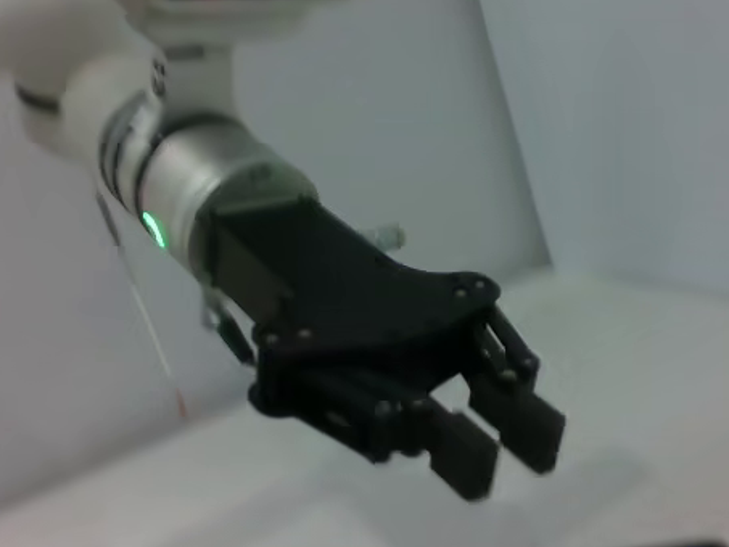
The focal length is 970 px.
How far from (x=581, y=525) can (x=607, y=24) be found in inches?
15.34

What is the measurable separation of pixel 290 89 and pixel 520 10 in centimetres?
20.2

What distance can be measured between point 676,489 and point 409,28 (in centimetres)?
46.3

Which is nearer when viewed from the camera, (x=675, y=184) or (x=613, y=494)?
(x=613, y=494)

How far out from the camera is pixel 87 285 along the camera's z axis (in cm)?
76.0

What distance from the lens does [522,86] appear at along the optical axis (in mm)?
848

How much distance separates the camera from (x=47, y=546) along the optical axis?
0.677 metres

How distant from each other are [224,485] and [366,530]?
6.01 inches

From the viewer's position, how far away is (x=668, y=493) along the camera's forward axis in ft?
1.719

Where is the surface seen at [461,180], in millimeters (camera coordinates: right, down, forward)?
(87, -83, 875)

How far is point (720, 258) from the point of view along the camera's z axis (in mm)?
738

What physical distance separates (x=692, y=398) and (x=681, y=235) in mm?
184

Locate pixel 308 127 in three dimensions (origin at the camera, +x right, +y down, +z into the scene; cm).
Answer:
(-4.6, -11.9, 79.4)

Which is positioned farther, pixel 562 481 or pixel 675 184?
pixel 675 184

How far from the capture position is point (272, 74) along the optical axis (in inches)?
30.46

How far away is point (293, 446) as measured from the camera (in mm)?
716

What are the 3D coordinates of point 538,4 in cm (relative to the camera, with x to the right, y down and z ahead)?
(14.0, -21.7, 78.4)

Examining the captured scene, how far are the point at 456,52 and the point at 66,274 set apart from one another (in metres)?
0.378

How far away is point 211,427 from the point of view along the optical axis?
799mm

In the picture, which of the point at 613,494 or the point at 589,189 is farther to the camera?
the point at 589,189

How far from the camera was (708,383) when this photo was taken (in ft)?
2.062
